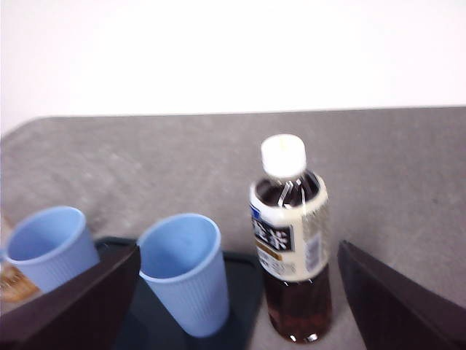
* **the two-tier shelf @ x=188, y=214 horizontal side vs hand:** not in frame
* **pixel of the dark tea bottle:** x=291, y=241
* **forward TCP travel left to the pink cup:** no pink cup visible
